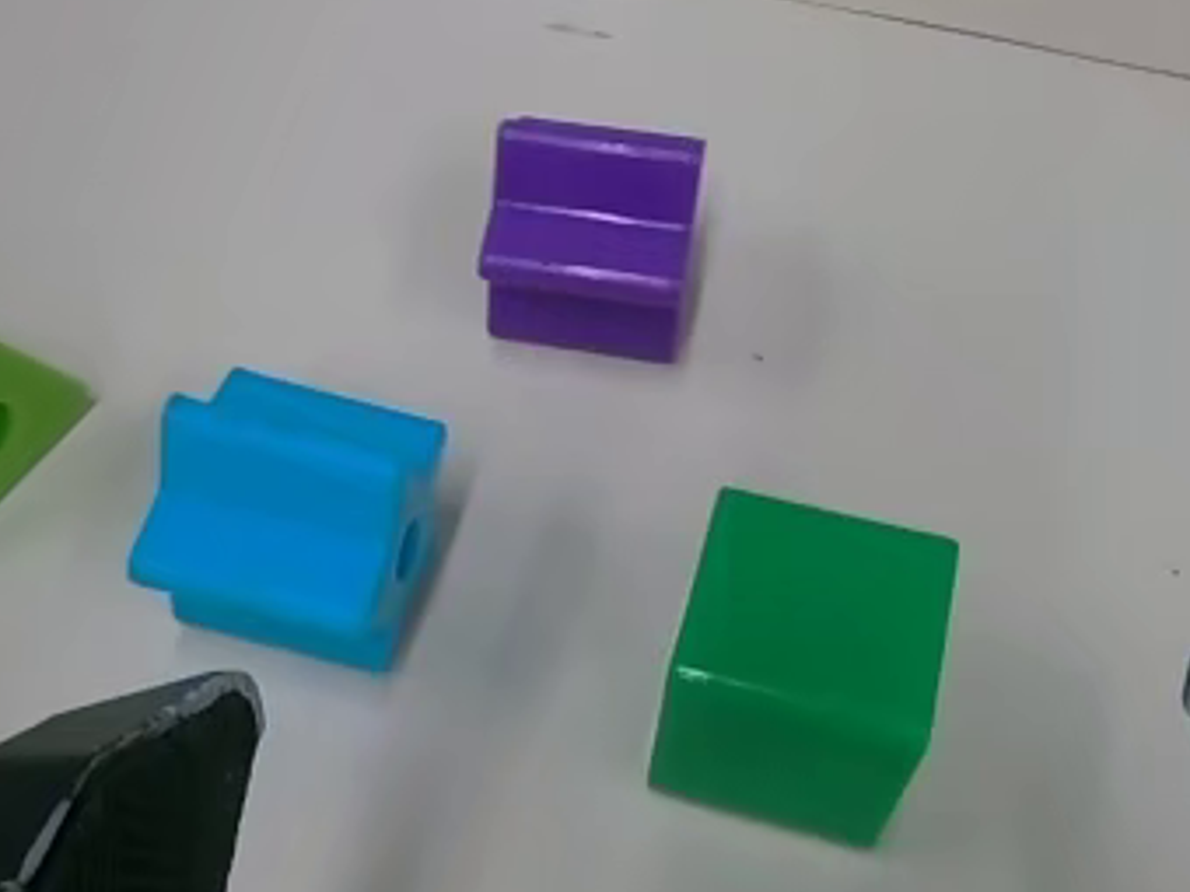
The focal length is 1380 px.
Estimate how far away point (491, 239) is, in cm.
19.6
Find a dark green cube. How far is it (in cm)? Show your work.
Position in the image: (810, 659)
Edge pixels: (772, 824), (842, 517)
Apparent size = √((842 - 772)² + (824 - 517)²) = 315 px
Physical size ≈ 3.7 cm
Depth = focal length × physical size / apparent size = 1380 × 3.7 / 315 = 16.2 cm
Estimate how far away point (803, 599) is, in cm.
15.2
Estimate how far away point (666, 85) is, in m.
0.250
